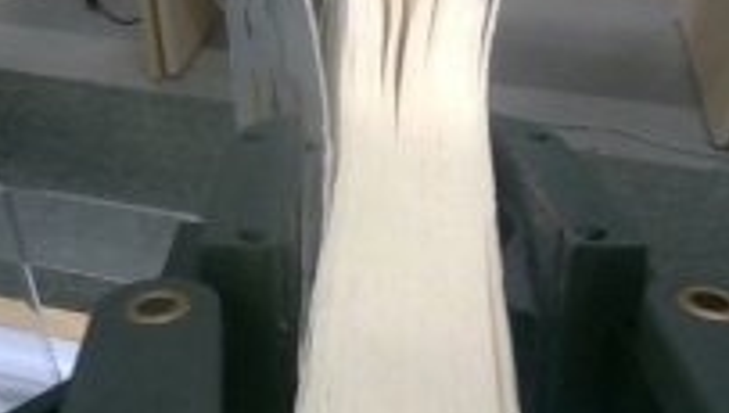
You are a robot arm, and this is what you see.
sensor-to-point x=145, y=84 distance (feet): 5.5
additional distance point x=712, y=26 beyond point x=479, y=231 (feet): 5.4
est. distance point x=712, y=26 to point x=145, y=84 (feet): 4.1
